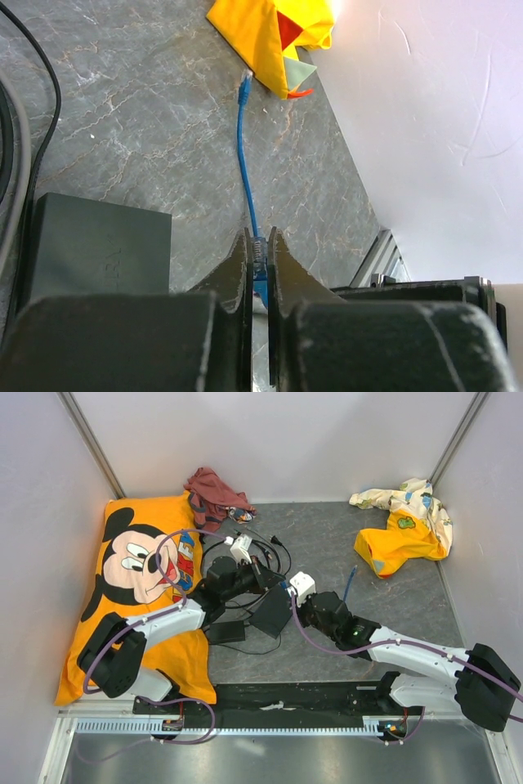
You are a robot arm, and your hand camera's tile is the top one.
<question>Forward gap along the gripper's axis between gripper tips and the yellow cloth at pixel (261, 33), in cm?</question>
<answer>35.0</answer>
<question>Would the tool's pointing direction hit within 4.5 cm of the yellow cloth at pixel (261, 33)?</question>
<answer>No.</answer>
